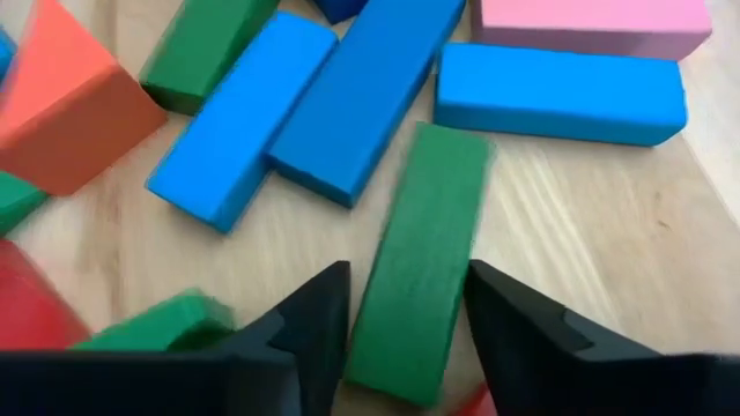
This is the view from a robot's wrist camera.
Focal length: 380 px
Is the long green block at (422, 254) over 1 cm wide?
yes
Which way must the long green block at (422, 254) move to reach the pink bar, left or right?
right
which way does the pink bar move in the image to get to the long green block at (422, 254), up or down?
down
